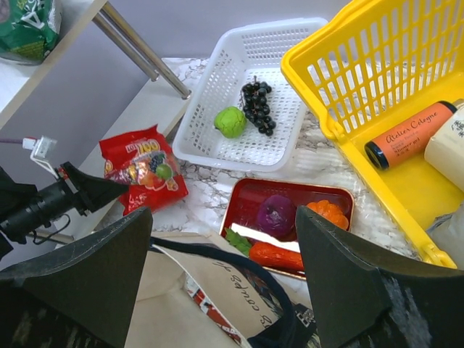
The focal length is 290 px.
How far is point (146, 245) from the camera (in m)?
0.140
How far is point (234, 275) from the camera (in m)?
0.343
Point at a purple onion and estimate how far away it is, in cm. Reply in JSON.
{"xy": [276, 215], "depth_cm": 49.2}
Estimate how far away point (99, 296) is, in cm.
9.1
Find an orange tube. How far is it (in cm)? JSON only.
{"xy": [409, 134], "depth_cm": 44.4}
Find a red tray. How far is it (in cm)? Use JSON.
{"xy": [243, 200], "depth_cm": 59.3}
